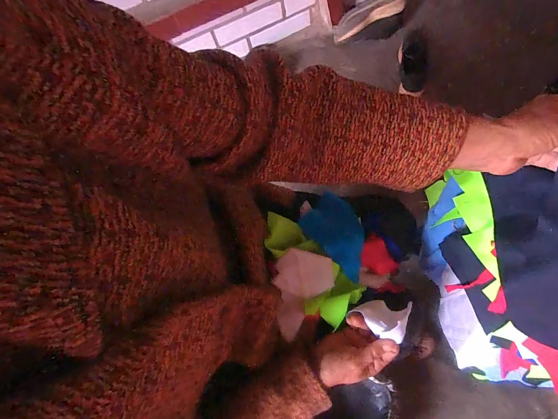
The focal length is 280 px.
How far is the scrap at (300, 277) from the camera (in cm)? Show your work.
Endpoints: (274, 275), (335, 275)
Real size ≈ 8.9 cm
Size in the image = 335 − 274 = 61 px
Depth = focal length × real size / size in the image = 280 × 8.9 / 61 = 40.9 cm
